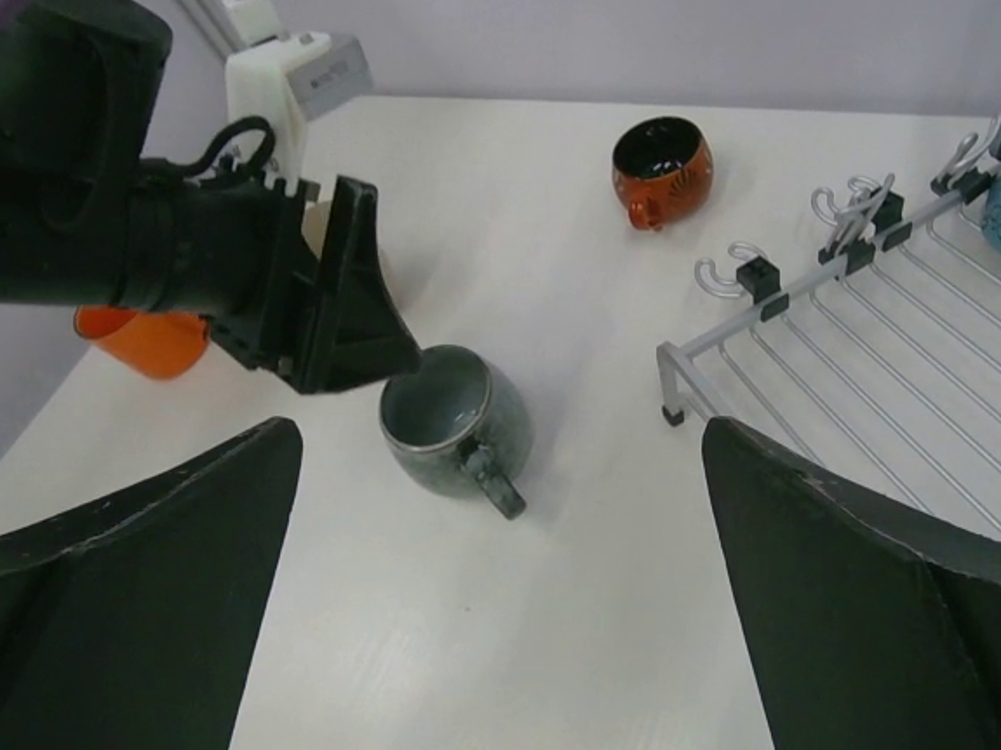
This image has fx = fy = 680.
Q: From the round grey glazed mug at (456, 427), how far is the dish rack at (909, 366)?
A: 30.0 cm
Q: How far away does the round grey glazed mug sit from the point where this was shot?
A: 45.1 cm
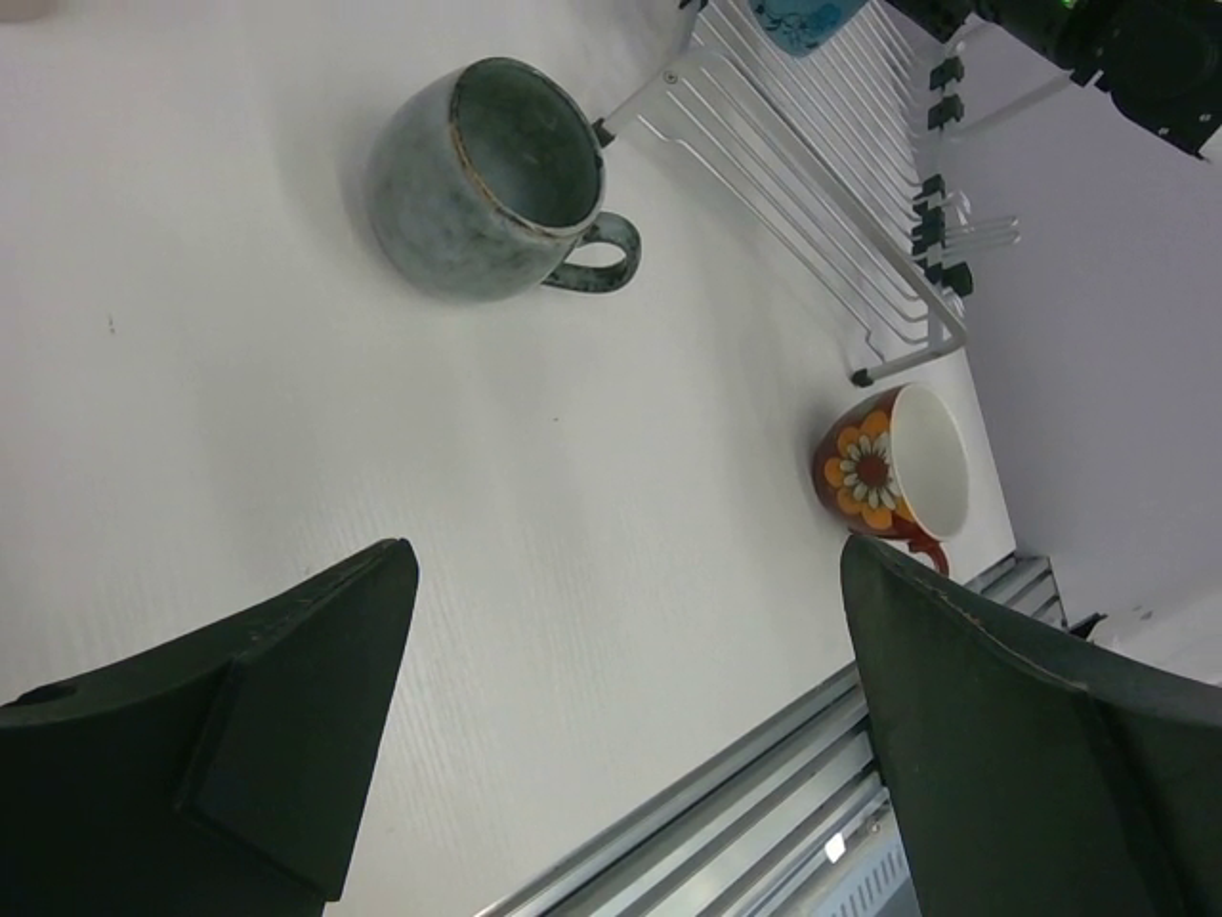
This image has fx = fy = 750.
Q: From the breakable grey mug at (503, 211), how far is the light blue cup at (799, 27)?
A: 41.5 cm
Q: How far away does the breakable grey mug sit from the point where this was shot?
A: 29.6 cm
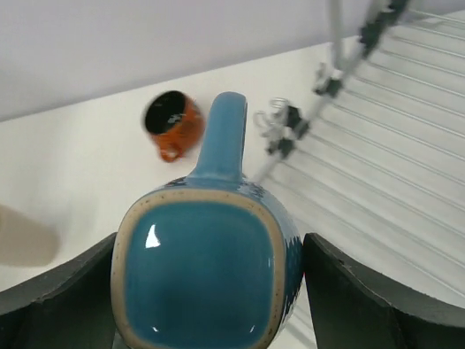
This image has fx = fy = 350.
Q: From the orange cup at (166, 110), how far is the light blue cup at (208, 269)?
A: 43.8 cm
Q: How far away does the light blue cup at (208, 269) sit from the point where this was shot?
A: 9.4 cm
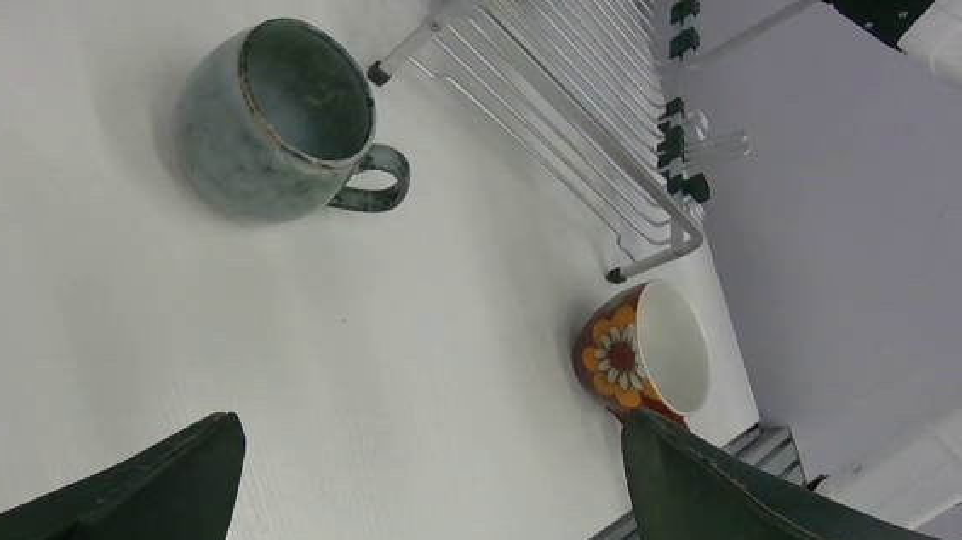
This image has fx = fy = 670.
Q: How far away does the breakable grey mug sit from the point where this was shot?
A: 36.5 cm
